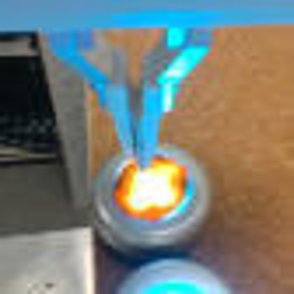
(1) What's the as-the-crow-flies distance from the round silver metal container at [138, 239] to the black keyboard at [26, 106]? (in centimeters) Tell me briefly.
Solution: About 158.7 cm, straight-line.
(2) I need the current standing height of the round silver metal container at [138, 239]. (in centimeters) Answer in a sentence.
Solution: I'd say 4.2 cm.
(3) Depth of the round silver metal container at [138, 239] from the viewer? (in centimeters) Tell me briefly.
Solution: 18.6 cm or so.
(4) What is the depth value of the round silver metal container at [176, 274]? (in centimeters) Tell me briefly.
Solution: Roughly 17.2 cm.
